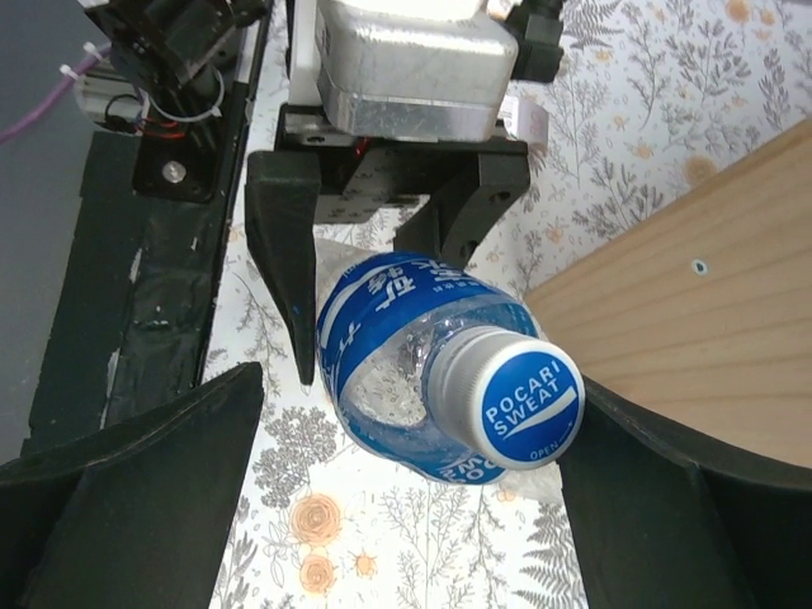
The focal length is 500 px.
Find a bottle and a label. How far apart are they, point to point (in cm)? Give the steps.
Bottle: pixel (444, 377), depth ~ 11.9 cm
Label: pixel (534, 396), depth ~ 10.8 cm
Offset across the image ~ 1.9 cm
Depth offset = 11.9 - 10.8 = 1.1 cm
Distance = sqrt(offset across the image**2 + depth offset**2) = sqrt(1.9**2 + 1.1**2) = 2.2 cm
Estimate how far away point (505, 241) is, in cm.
47.4
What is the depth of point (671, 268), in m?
0.28
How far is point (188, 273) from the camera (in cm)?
43.3
